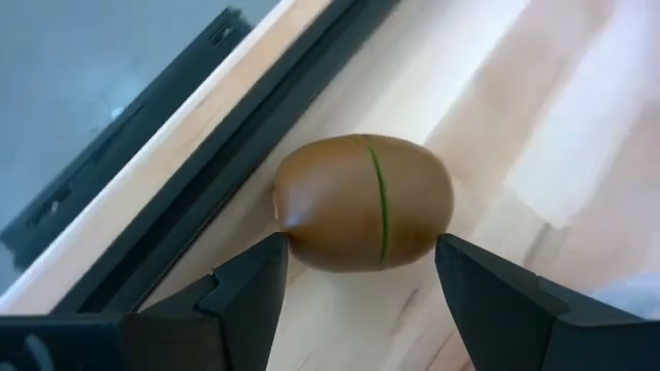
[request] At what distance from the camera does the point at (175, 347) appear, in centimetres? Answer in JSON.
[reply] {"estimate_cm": 4.5}
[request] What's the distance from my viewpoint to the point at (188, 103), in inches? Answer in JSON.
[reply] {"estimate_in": 5.6}
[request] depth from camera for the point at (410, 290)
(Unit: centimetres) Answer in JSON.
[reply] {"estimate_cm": 15.2}
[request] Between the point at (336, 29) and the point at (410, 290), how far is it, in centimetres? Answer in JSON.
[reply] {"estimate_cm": 12.1}
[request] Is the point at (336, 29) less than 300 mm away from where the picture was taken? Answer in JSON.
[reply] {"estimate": true}
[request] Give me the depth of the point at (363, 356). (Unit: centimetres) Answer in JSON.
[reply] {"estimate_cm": 14.5}
